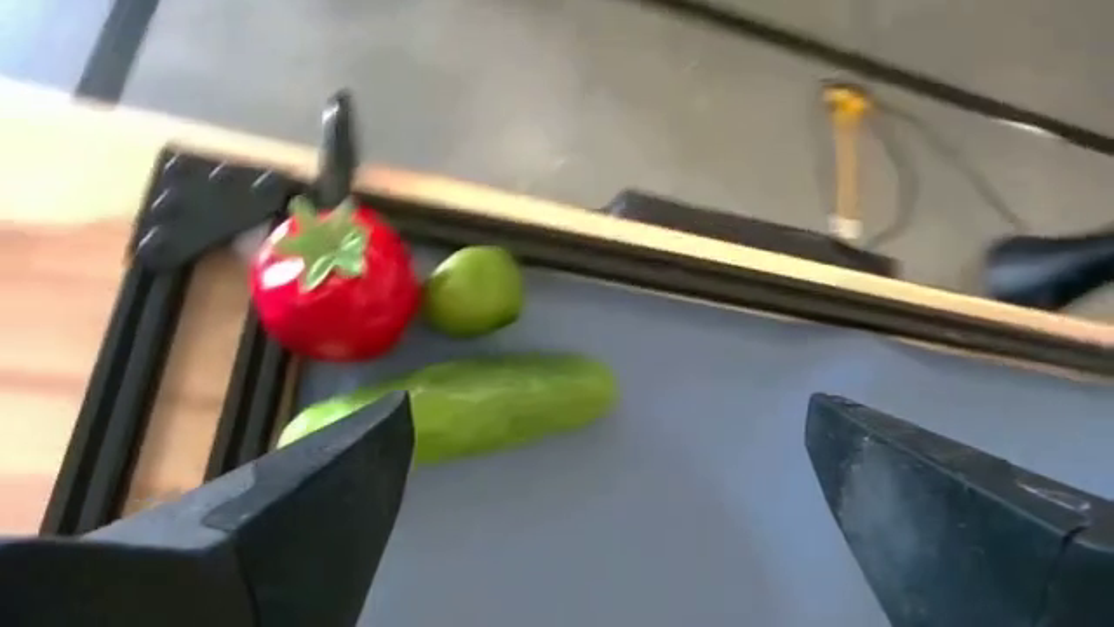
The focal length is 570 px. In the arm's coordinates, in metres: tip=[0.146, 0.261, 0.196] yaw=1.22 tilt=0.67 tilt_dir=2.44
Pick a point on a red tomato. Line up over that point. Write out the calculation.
Red tomato: pixel (335, 288)
Going straight down, the gripper lands at: (491, 454)
Offset right in the image ≈ -0.071 m
Offset up in the image ≈ 0.063 m
Image right, in the arm's axes = (cos(yaw), sin(yaw)) = (cos(1.22), sin(1.22)) = (0.344, 0.939)
Image up, in the arm's axes = (-sin(yaw), cos(yaw)) = (-0.939, 0.344)
Move = offset right × image right + offset up × image up = -0.071 × (0.344, 0.939) + 0.063 × (-0.939, 0.344) = (-0.084, -0.045) m
New position = tip + move = (0.146, 0.261) + (-0.084, -0.045) = (0.062, 0.216) m
Distance to move = √((-0.084)² + (-0.045)²) = 0.095 m
Lined up before the move (within 0.02 m)? 0.095 ≥ 0.02, so no
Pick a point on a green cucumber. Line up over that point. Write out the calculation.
Green cucumber: pixel (456, 404)
Going straight down, the gripper lands at: (491, 454)
Offset right in the image ≈ -0.018 m
Offset up in the image ≈ 0.021 m
Image right, in the arm's axes = (cos(yaw), sin(yaw)) = (cos(1.22), sin(1.22)) = (0.344, 0.939)
Image up, in the arm's axes = (-sin(yaw), cos(yaw)) = (-0.939, 0.344)
Move = offset right × image right + offset up × image up = -0.018 × (0.344, 0.939) + 0.021 × (-0.939, 0.344) = (-0.026, -0.010) m
New position = tip + move = (0.146, 0.261) + (-0.026, -0.010) = (0.120, 0.251) m
Distance to move = √((-0.026)² + (-0.010)²) = 0.028 m
Lined up before the move (within 0.02 m)? 0.028 ≥ 0.02, so no
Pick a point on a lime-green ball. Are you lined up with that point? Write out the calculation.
Lime-green ball: pixel (472, 289)
Going straight down, the gripper lands at: (491, 454)
Offset right in the image ≈ -0.012 m
Offset up in the image ≈ 0.077 m
Image right, in the arm's axes = (cos(yaw), sin(yaw)) = (cos(1.22), sin(1.22)) = (0.344, 0.939)
Image up, in the arm's axes = (-sin(yaw), cos(yaw)) = (-0.939, 0.344)
Move = offset right × image right + offset up × image up = -0.012 × (0.344, 0.939) + 0.077 × (-0.939, 0.344) = (-0.076, 0.015) m
New position = tip + move = (0.146, 0.261) + (-0.076, 0.015) = (0.070, 0.276) m
Distance to move = √((-0.076)² + 0.015²) = 0.077 m
Lined up (within 0.02 m)? 0.077 ≥ 0.02, so no
